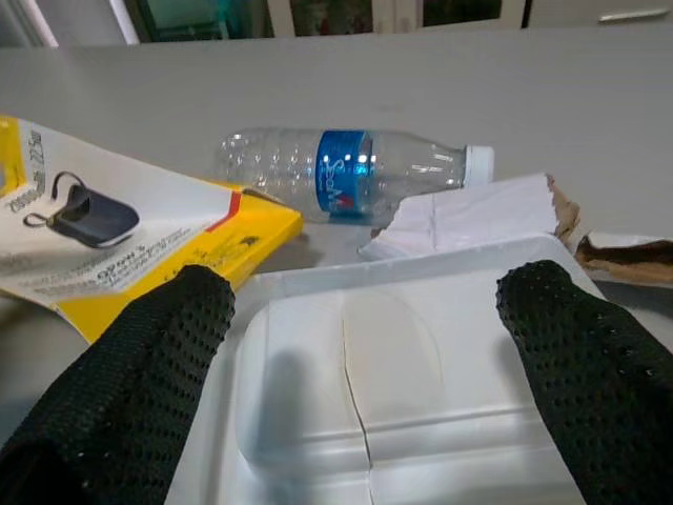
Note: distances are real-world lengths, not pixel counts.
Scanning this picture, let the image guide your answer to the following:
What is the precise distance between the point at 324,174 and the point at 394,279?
7.2cm

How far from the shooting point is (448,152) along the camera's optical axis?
0.682 feet

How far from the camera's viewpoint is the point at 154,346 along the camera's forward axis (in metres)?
0.066

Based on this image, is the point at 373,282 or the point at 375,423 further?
the point at 373,282

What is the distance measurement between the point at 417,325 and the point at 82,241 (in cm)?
16.6

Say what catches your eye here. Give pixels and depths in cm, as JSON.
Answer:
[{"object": "white tray", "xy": [421, 422], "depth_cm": 11.5}]

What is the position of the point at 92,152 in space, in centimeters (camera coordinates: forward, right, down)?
(21.3, -12.4, -4.9)

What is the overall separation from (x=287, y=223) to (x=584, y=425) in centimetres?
13.9

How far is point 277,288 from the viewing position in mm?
173

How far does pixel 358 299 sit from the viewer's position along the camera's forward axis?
15.5 cm

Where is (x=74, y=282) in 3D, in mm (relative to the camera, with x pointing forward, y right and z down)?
(172, -108, 14)

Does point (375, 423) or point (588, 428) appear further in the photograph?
point (375, 423)

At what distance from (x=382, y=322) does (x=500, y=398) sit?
0.142 ft

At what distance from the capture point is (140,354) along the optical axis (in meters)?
0.064

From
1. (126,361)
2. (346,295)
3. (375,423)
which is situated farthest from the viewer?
(346,295)

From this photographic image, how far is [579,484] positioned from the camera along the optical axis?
0.245 feet

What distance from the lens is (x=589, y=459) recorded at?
0.234 feet

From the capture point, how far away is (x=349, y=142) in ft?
0.687
